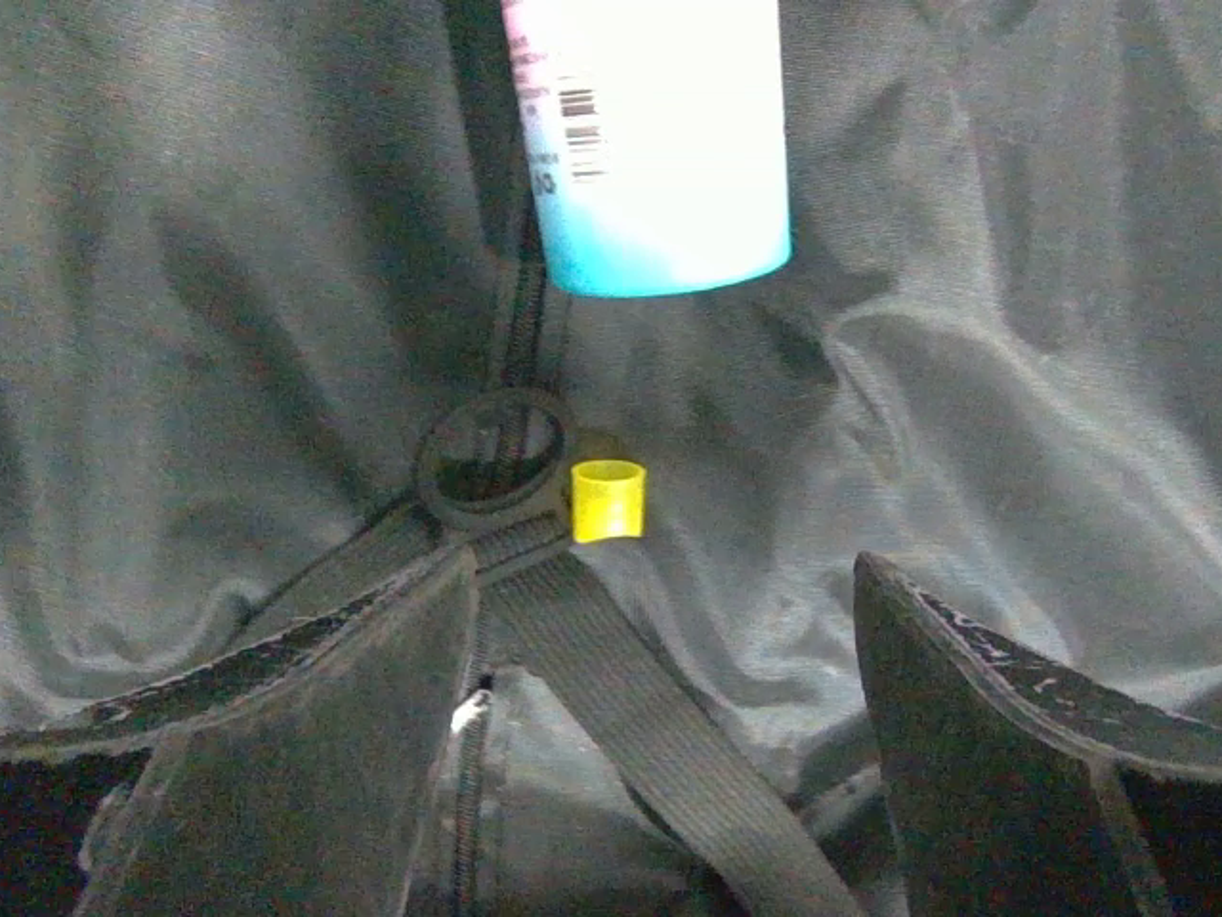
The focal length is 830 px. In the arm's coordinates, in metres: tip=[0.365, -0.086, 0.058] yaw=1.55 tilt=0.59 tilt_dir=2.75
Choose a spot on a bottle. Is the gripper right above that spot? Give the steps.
Bottle: pixel (646, 75)
Where the gripper would land: (634, 493)
Error right in the image ≈ -0.002 m
Error up in the image ≈ 0.080 m
Image right, in the arm's axes = (cos(yaw), sin(yaw)) = (cos(1.55), sin(1.55)) = (0.021, 1.000)
Image up, in the arm's axes = (-sin(yaw), cos(yaw)) = (-1.000, 0.021)
Move = error right · image right + error up · image up = -0.002 · (0.021, 1.000) + 0.080 · (-1.000, 0.021) = (-0.080, 0.000) m
Goal = tip + move = (0.365, -0.086) + (-0.080, 0.000) = (0.285, -0.086) m
Distance to move = √((-0.080)² + 0.000²) = 0.080 m
Lined up (within 0.02 m)? 0.080 ≥ 0.02, so no
